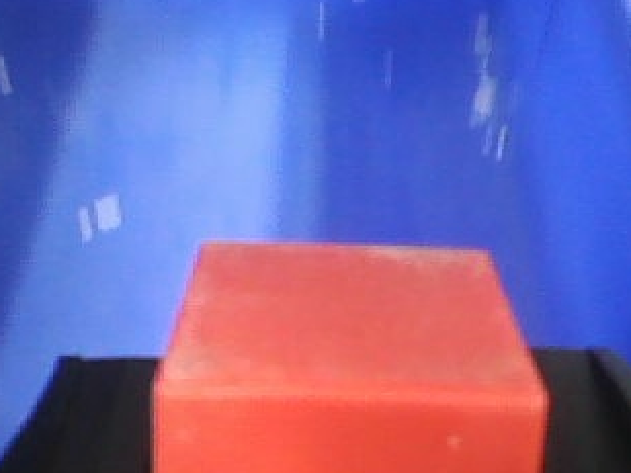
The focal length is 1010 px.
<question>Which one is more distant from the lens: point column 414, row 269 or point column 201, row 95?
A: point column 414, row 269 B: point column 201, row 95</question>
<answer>B: point column 201, row 95</answer>
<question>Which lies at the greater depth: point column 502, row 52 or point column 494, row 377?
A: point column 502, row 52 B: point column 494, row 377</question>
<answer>A: point column 502, row 52</answer>
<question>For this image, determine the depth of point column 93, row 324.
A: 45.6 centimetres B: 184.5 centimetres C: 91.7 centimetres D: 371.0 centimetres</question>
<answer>A: 45.6 centimetres</answer>
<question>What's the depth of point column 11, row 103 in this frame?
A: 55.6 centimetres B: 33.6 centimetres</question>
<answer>A: 55.6 centimetres</answer>
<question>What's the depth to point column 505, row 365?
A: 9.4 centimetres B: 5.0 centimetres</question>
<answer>A: 9.4 centimetres</answer>
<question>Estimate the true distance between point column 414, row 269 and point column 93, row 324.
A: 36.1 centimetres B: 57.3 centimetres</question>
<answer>A: 36.1 centimetres</answer>
